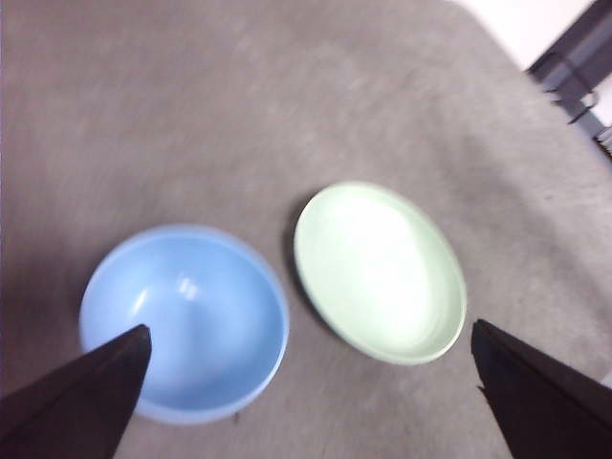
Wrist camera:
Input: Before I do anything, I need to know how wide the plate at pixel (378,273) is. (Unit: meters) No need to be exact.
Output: 0.20 m
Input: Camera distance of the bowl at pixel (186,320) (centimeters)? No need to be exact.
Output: 34 cm
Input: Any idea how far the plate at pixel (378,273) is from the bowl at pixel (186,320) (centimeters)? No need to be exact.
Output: 21 cm
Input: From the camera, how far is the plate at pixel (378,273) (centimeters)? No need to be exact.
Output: 46 cm
